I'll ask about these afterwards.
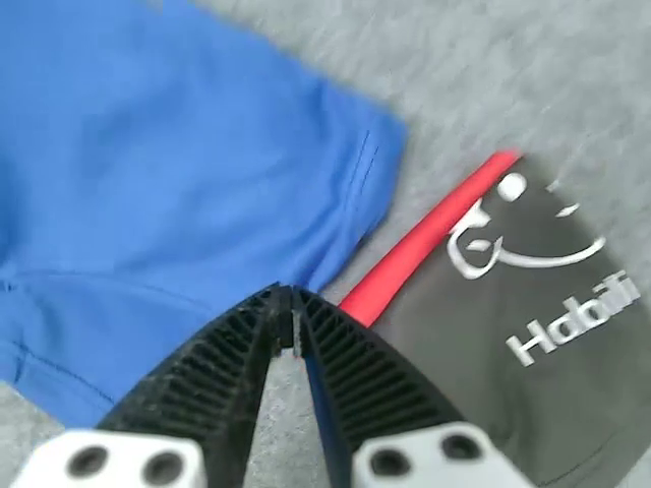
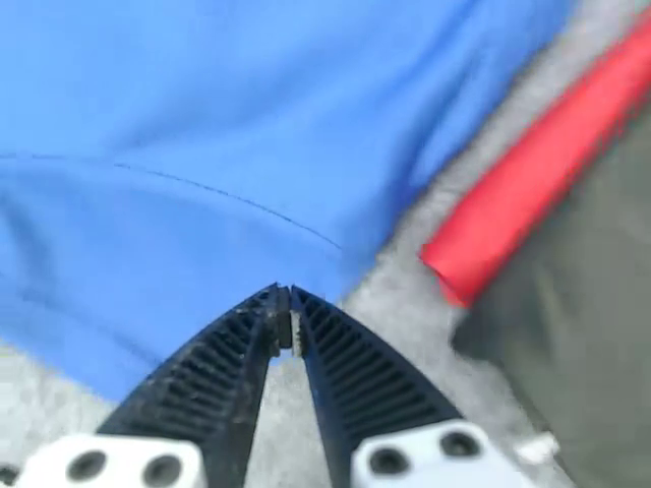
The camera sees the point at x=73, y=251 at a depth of 161 mm.
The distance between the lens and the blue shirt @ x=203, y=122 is 145 mm.
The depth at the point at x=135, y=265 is 163 mm.
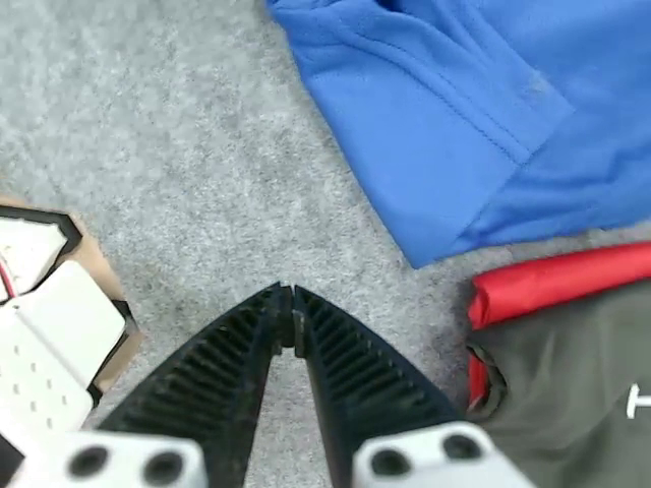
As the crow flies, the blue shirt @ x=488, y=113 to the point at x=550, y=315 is 92 mm.
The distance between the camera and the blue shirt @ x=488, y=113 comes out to 197 mm.
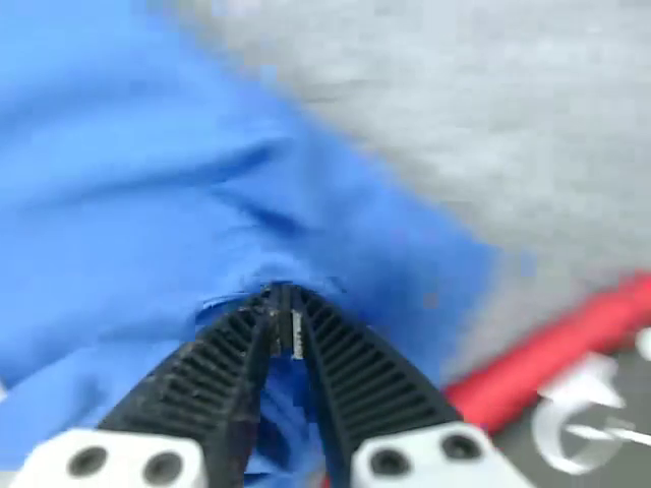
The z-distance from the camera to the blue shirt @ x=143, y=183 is 128 mm.
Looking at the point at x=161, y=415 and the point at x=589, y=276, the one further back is the point at x=589, y=276.
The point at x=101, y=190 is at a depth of 128 mm.
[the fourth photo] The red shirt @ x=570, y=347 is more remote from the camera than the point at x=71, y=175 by 26 mm.
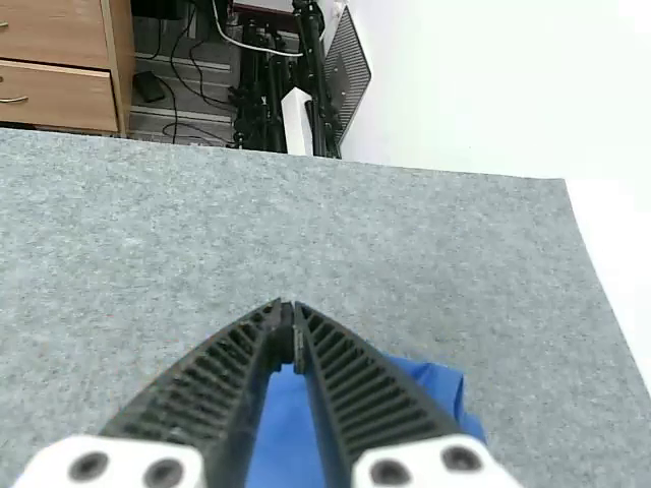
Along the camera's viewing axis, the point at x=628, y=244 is 427 mm out.
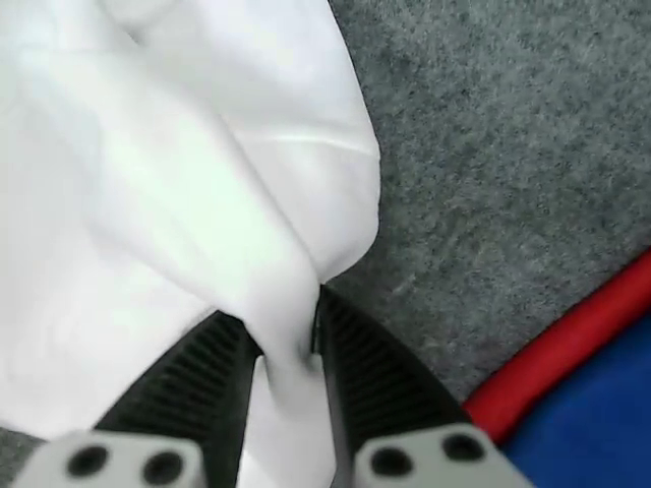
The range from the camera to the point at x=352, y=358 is 104 mm.
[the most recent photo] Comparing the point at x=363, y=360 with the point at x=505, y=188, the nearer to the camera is the point at x=363, y=360.
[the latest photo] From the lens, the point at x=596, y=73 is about 176 mm away.
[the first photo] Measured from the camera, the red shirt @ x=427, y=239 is 234 mm away.
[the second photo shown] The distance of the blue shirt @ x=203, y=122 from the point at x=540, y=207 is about 104 mm.
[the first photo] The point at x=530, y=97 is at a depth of 240 mm.
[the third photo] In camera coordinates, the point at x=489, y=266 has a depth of 234 mm.
